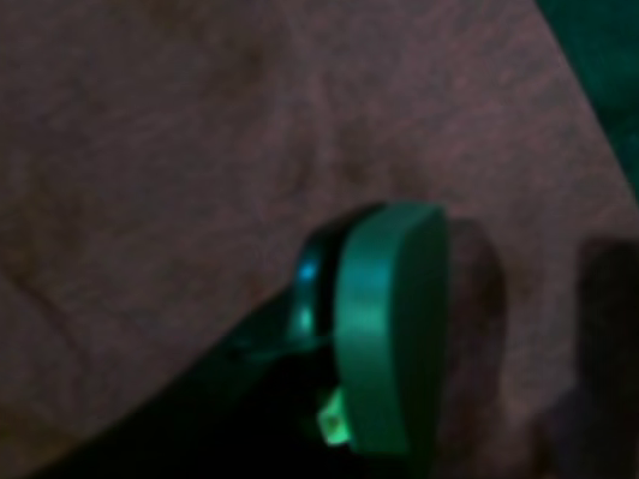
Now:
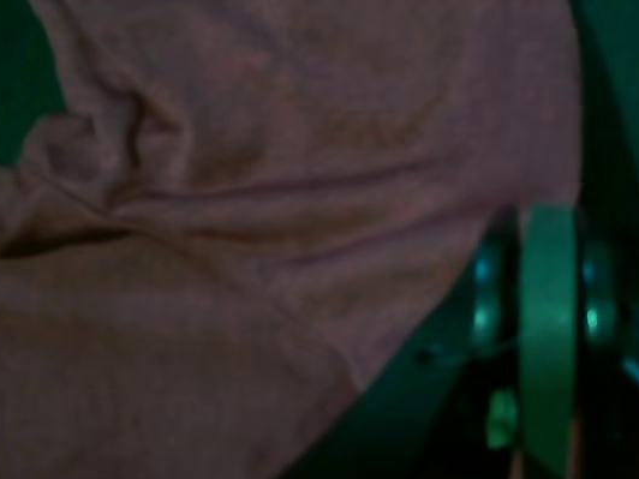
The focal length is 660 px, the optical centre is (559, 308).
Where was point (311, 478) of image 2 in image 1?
on the gripper
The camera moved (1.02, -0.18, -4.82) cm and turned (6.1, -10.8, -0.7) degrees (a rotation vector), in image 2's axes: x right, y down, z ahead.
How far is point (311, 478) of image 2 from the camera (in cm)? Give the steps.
Match in image 1: it moves with the camera, so can't triangulate
Depth ≈ 6.3 cm
